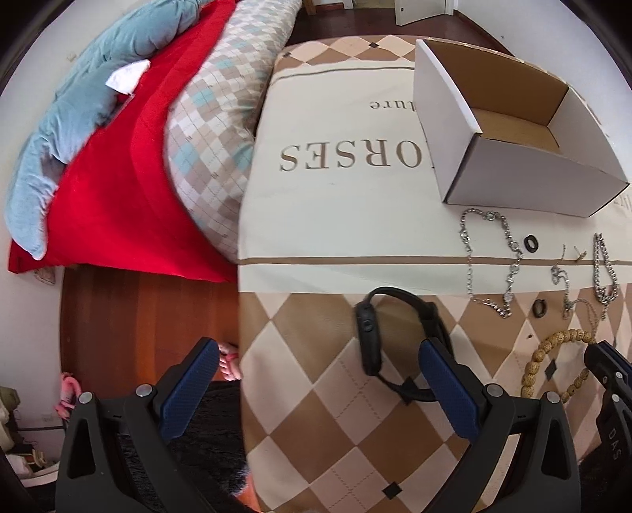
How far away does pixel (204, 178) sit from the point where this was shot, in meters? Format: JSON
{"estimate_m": 0.23}
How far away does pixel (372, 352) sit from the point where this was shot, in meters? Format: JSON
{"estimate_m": 0.11}
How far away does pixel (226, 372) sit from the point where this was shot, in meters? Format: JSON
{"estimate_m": 0.57}
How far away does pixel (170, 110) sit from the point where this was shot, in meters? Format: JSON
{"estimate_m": 0.20}
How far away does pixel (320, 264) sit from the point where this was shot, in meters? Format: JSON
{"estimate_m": 0.16}
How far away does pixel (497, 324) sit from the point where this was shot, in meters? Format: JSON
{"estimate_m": 0.13}
